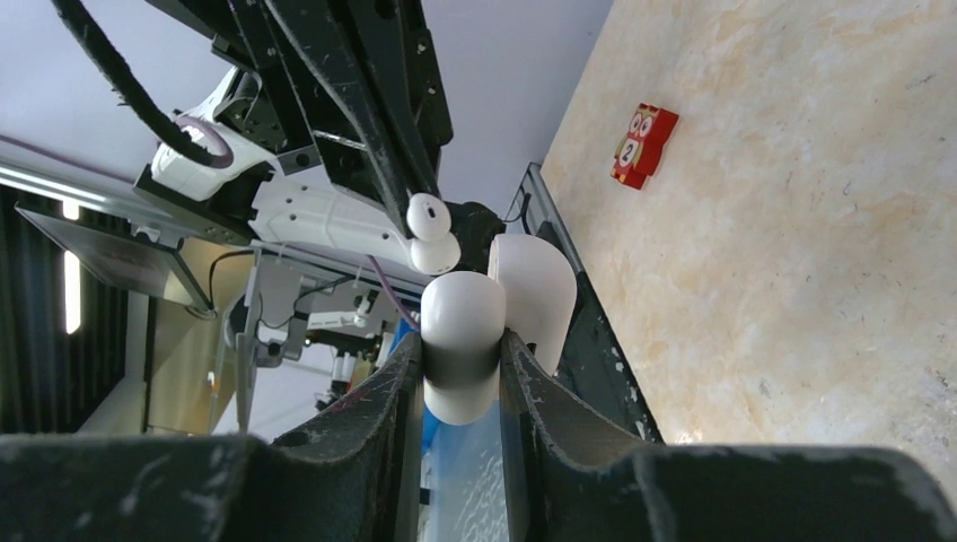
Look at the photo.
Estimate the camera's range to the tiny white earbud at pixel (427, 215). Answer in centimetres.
15.2 cm
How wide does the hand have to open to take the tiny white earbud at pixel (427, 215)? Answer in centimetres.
1.3 cm
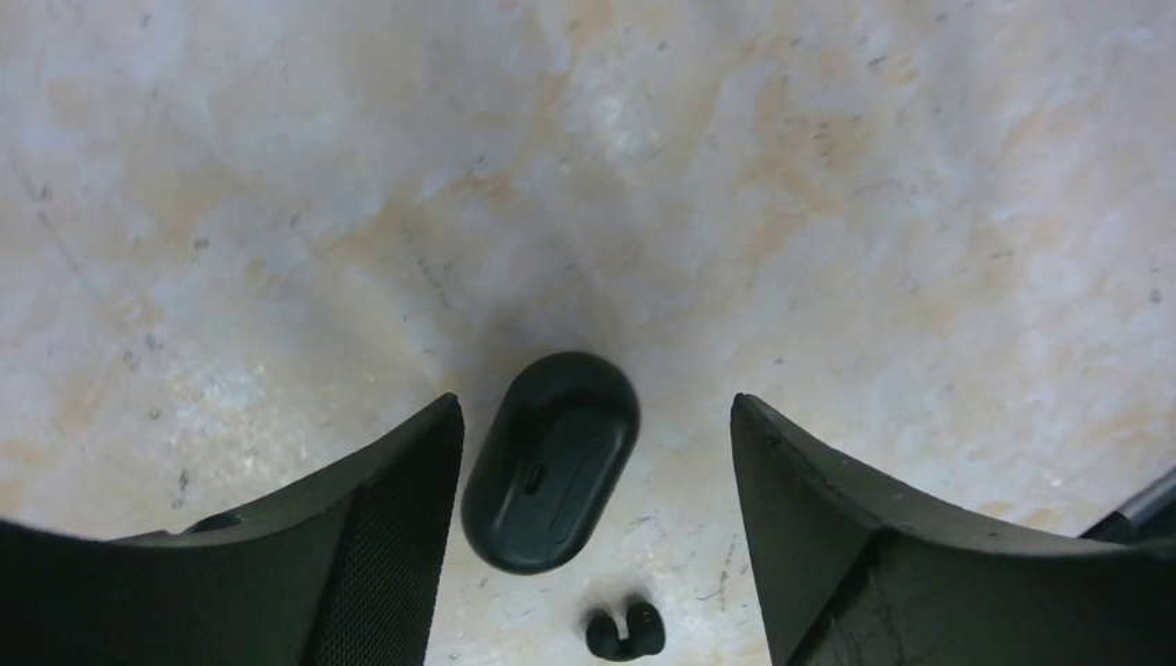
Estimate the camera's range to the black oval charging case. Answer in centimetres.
15.9 cm
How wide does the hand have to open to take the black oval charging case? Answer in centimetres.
3.7 cm
